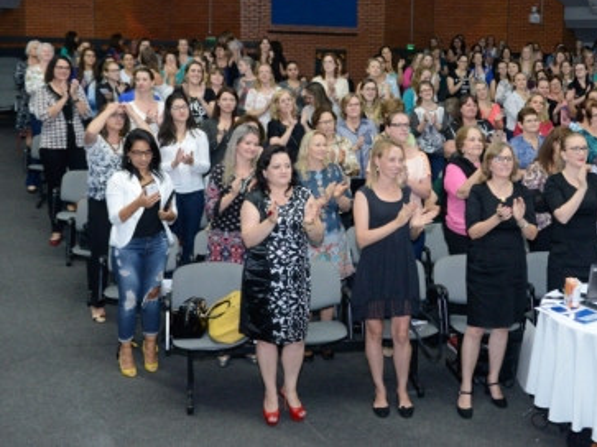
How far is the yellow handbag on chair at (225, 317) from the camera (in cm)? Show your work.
Opposite edges: (232, 291), (232, 344)
Real span ≈ 29.1 cm
Span in pixels = 344 − 291 = 53 px
Focal length ≈ 870 px
Distance = focal length × real span ÷ span in pixels = 870 × 29.1 ÷ 53 = 477.7 cm
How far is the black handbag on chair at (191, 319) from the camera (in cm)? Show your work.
Opposite edges: (191, 296), (191, 338)
Real span ≈ 22.9 cm
Span in pixels = 338 − 296 = 42 px
Distance = focal length × real span ÷ span in pixels = 870 × 22.9 ÷ 42 = 474.4 cm
